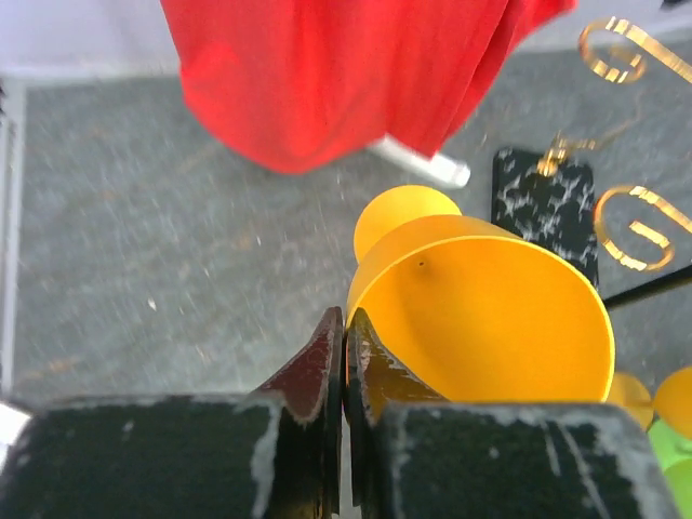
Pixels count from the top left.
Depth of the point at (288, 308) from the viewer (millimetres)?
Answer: 505 millimetres.
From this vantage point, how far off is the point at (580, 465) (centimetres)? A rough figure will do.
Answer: 3 centimetres.
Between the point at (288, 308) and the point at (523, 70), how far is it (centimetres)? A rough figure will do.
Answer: 52 centimetres.
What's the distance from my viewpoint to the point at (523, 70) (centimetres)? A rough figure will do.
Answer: 66 centimetres.
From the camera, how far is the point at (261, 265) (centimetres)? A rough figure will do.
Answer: 52 centimetres.
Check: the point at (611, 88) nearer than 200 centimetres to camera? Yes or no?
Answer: Yes.
